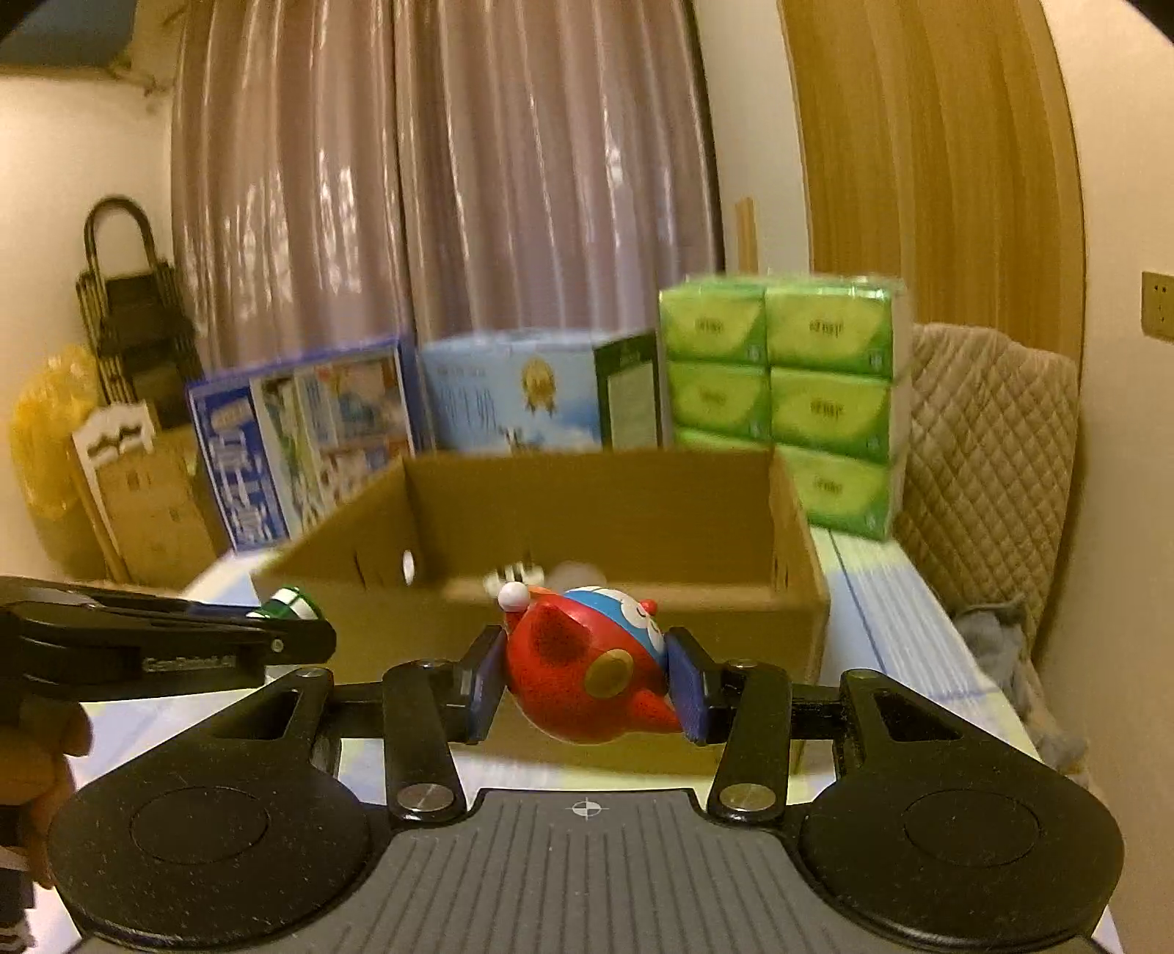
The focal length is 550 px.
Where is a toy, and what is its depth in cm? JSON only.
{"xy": [585, 654], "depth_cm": 11.6}
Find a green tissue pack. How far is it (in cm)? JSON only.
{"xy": [853, 415], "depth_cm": 46.8}
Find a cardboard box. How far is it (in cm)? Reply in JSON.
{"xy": [291, 435], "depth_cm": 55.9}
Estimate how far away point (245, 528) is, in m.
0.592
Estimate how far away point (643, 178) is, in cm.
126.4
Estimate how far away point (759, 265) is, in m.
0.901
